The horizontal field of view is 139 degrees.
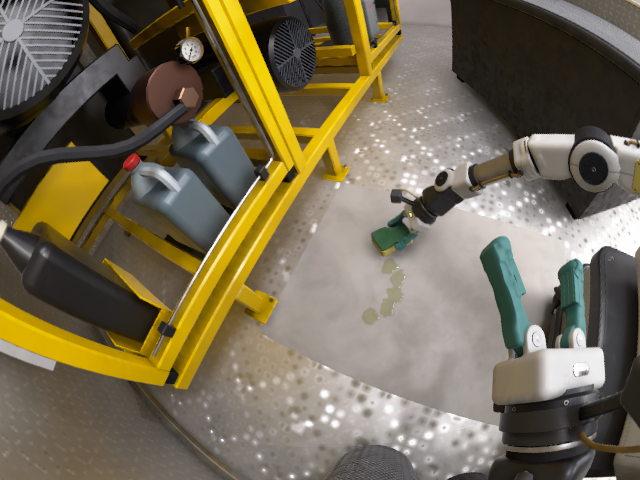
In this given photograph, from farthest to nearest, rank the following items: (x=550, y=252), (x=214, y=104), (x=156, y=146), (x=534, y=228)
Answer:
(x=156, y=146)
(x=214, y=104)
(x=534, y=228)
(x=550, y=252)

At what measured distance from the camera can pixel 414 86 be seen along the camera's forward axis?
1.058 metres

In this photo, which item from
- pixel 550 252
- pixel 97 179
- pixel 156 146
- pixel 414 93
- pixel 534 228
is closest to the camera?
pixel 97 179

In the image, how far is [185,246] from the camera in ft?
2.021

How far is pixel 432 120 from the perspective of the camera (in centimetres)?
89.9

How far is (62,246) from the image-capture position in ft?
0.908

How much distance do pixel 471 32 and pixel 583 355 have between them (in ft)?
3.934

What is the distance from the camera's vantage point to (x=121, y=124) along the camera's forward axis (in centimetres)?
45.7

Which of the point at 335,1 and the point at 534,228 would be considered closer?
the point at 534,228

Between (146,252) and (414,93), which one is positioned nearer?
(146,252)

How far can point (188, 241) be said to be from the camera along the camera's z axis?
527mm

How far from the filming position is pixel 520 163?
33.2 centimetres

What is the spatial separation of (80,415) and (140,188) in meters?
0.524

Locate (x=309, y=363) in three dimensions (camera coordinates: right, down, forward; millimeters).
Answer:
(-25, 290, 573)

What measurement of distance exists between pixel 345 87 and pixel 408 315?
2.576ft

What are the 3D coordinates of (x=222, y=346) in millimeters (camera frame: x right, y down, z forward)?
(-266, 290, 646)

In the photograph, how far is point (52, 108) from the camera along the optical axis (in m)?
0.243

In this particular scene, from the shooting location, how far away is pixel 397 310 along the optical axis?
23.04 inches

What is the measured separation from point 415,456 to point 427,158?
0.849 m

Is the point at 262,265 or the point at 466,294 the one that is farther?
the point at 262,265

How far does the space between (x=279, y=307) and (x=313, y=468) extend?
1.370 feet

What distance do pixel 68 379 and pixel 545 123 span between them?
59.76 inches

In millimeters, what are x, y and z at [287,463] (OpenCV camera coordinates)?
(-75, 514, 450)
